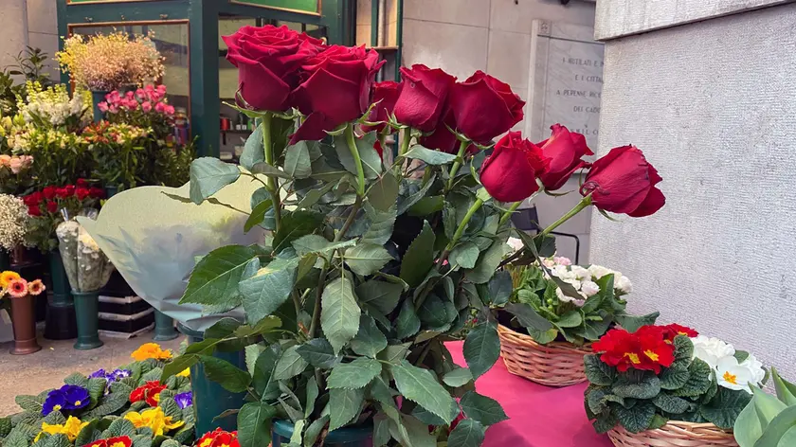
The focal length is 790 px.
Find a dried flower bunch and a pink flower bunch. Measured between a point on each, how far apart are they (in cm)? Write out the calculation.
Dried flower bunch: at (111, 61), depth ≈ 408.1 cm
Pink flower bunch: at (138, 100), depth ≈ 412.9 cm
Offset in the image plane ≈ 23.4 cm
Depth offset = 412.9 − 408.1 = 4.8 cm
Straight-line distance = √(offset in the image plane² + depth offset²) = √(23.4² + 4.8²) = 23.9 cm
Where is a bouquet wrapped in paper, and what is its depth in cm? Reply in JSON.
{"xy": [82, 258], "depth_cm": 375.7}
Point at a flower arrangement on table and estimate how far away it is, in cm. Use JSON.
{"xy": [560, 317], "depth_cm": 168.8}
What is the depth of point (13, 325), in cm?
384.9
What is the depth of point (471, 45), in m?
4.964
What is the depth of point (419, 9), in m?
4.753
